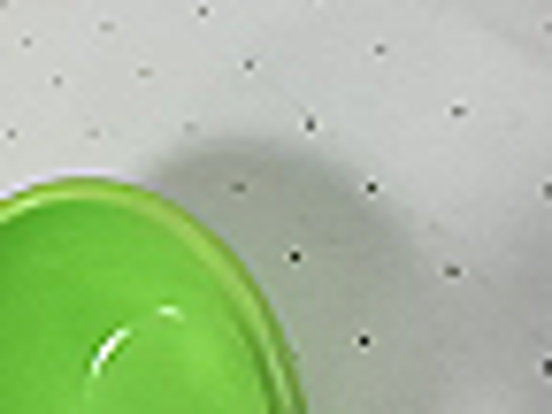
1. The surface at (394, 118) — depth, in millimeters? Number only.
177
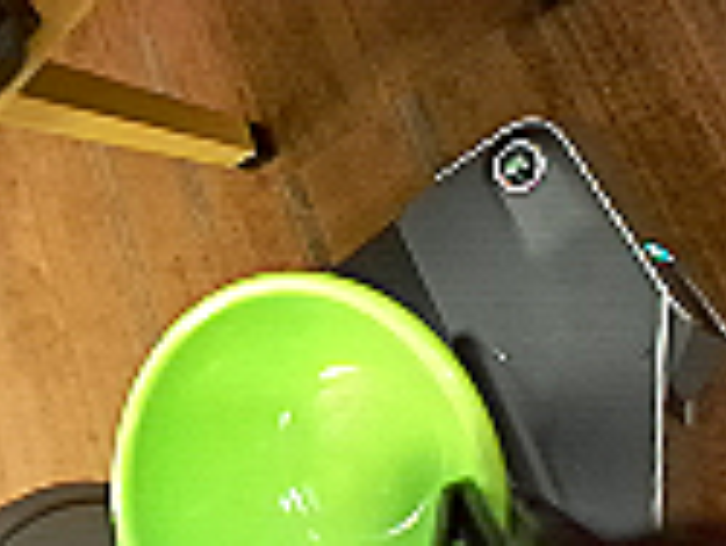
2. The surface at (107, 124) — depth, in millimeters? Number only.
870
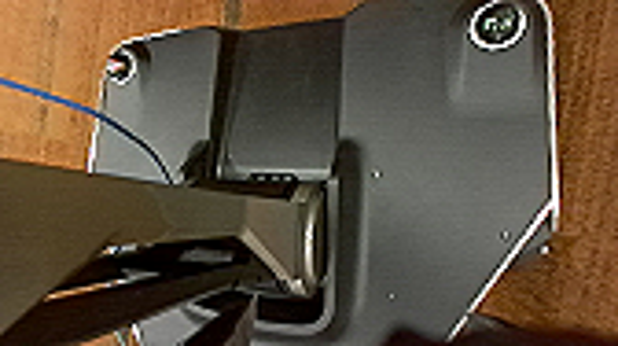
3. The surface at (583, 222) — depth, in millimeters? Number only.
564
